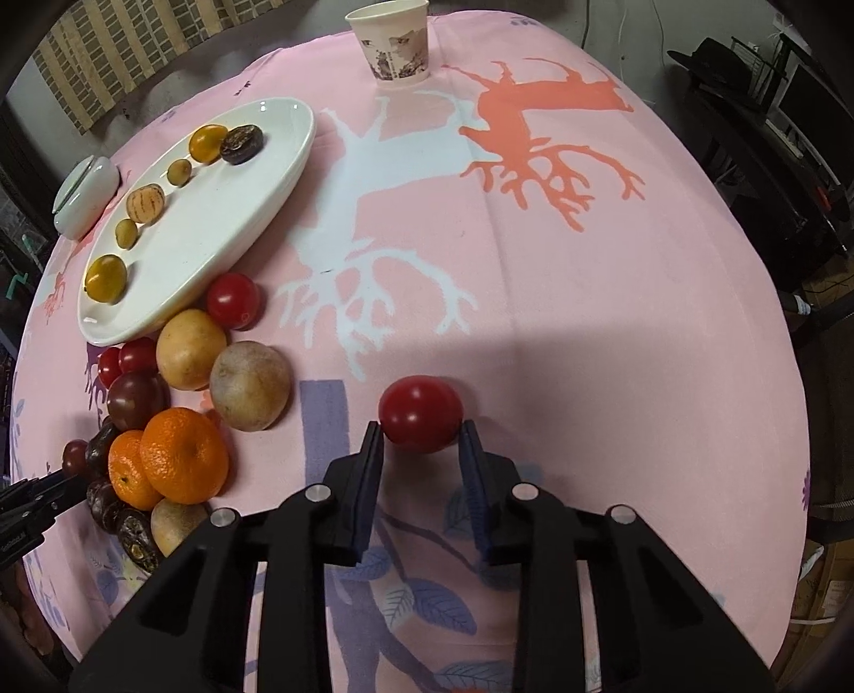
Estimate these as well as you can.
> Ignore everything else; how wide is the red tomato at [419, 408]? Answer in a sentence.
To fit around the red tomato at [419, 408], the fingers should spread 3.0cm.
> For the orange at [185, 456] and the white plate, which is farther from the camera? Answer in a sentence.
Of the orange at [185, 456] and the white plate, the more remote from the camera is the white plate.
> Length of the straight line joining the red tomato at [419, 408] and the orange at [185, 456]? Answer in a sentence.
From the red tomato at [419, 408] to the orange at [185, 456] it is 10.6cm.
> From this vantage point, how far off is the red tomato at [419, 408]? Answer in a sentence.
The camera's distance to the red tomato at [419, 408] comes out to 11.2cm.
